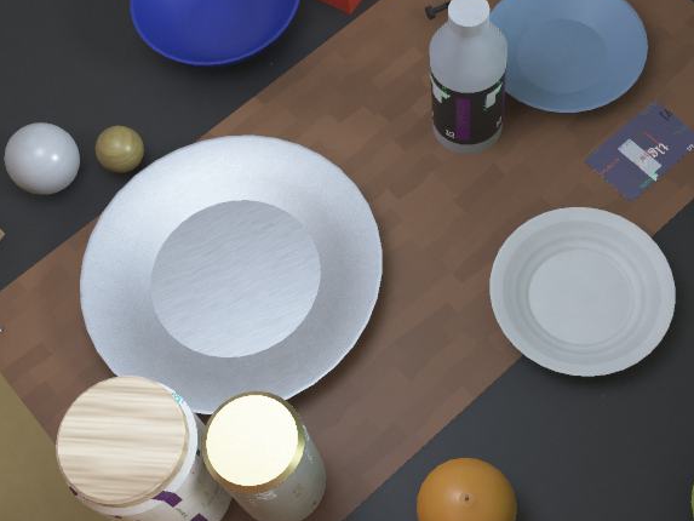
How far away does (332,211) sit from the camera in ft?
2.73

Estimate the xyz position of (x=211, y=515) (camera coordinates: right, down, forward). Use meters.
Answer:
(-0.095, 0.179, 0.720)

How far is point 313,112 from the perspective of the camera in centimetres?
88.8

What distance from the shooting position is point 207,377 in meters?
0.79

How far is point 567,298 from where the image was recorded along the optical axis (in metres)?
0.79

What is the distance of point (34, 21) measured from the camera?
0.96 meters

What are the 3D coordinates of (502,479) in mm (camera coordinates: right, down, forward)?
(106, 149, 692)

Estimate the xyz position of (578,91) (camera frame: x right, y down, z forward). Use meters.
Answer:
(0.198, -0.145, 0.865)

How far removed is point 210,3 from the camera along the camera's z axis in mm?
945

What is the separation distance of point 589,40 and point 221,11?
334 millimetres

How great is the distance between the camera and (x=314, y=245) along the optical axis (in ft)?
2.72

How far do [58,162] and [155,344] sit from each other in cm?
17.2

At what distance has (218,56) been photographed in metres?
0.92

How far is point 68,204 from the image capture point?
875 mm

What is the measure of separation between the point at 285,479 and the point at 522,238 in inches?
11.22
